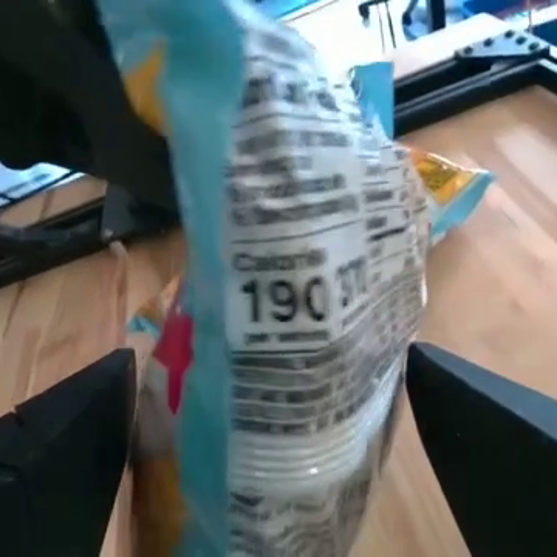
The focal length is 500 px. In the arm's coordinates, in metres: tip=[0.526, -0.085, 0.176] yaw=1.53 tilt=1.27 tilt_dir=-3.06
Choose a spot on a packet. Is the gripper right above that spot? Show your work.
Packet: at (304, 279)
Going straight down, the gripper lands at: (277, 363)
Offset right in the image ≈ 0.013 m
Offset up in the image ≈ -0.023 m (measured in the arm's xy plane; from this camera angle, the point appears above the landing spot)
Image right, in the arm's axes = (cos(yaw), sin(yaw)) = (cos(1.53), sin(1.53)) = (0.041, 0.999)
Image up, in the arm's axes = (-sin(yaw), cos(yaw)) = (-0.999, 0.041)
Move = offset right × image right + offset up × image up = 0.013 × (0.041, 0.999) + (-0.023) × (-0.999, 0.041) = (0.024, 0.012) m
New position = tip + move = (0.526, -0.085) + (0.024, 0.012) = (0.550, -0.073) m
Distance to move = √(0.024² + 0.012²) = 0.027 m
Lined up (within 0.02 m)? 0.027 ≥ 0.02, so no
